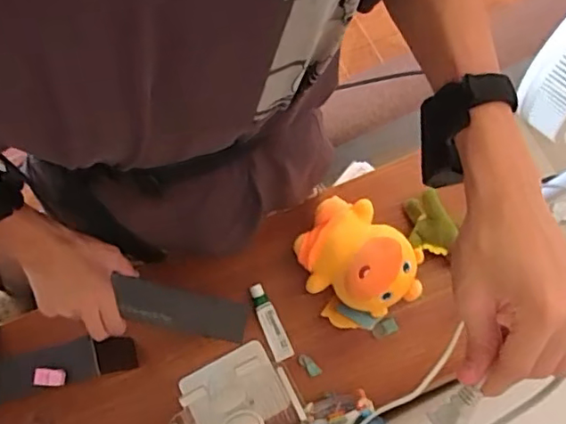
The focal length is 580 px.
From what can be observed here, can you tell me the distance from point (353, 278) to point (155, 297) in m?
0.265

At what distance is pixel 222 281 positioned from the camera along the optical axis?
2.837ft

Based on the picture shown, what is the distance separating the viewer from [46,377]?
2.039 ft

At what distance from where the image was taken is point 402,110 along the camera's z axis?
1266mm

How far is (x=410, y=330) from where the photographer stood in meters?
0.879

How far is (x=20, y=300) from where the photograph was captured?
1225mm

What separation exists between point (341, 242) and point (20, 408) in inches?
21.02

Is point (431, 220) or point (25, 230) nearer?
point (25, 230)

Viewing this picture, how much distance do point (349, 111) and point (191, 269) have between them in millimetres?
567

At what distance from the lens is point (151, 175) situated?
496 millimetres

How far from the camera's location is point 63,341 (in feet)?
3.024

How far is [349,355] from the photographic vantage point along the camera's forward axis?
2.846ft

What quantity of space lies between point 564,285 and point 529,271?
22 mm

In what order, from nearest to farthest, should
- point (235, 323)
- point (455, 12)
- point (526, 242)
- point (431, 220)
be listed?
point (526, 242), point (455, 12), point (235, 323), point (431, 220)

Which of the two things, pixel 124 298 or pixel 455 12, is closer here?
pixel 455 12

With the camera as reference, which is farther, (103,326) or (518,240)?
(103,326)

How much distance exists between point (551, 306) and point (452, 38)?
0.660 feet

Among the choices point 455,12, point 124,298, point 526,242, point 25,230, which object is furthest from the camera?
point 124,298

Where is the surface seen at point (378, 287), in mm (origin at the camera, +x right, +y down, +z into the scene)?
(129, 102, 780)

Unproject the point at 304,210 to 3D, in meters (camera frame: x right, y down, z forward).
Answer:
(0.036, -0.002, 0.973)

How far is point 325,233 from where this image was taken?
817 millimetres

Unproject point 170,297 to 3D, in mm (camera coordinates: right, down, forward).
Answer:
(-144, 109, 734)

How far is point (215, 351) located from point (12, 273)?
1.839 feet
